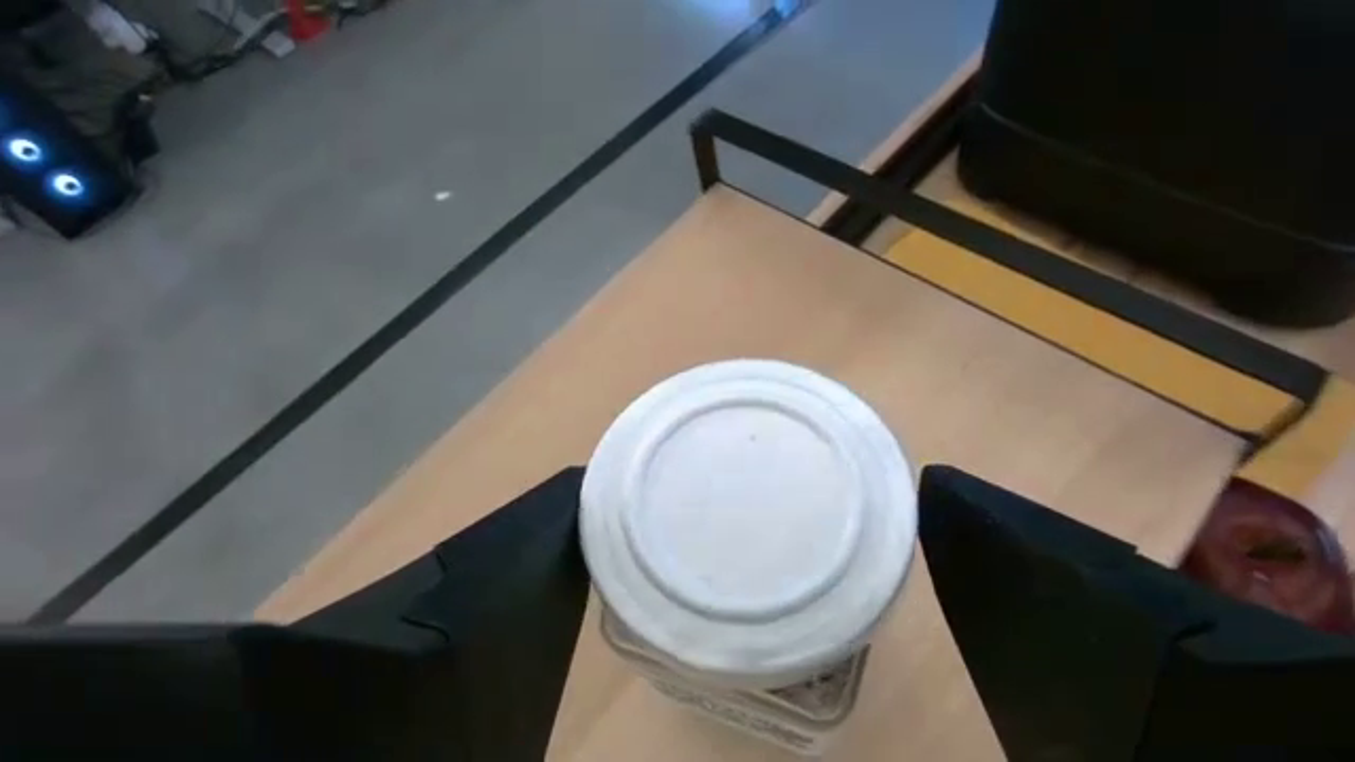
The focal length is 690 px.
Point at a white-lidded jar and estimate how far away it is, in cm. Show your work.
Pixel: (750, 496)
Edges: (588, 470), (893, 598)
Apparent span = sqrt((893 - 588)**2 + (598 - 470)**2) = 331 px
Actual span ~ 4.5 cm
Distance from the camera = focal length * actual span / apparent span = 690 * 4.5 / 331 = 9.4 cm
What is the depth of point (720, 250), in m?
0.261
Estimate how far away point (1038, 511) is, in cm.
8.6
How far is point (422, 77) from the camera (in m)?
2.119
